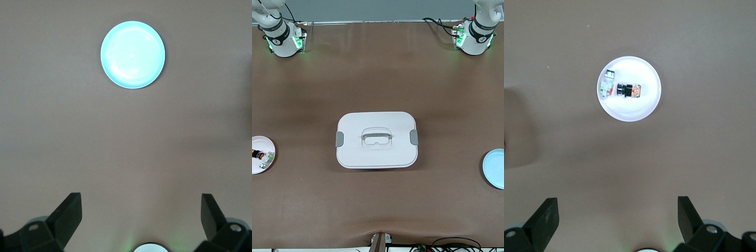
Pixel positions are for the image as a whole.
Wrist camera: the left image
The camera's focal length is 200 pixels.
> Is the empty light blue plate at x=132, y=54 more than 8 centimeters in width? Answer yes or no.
Yes.
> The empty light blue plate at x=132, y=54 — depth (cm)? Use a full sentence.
The camera is separated from the empty light blue plate at x=132, y=54 by 59.0 centimeters.
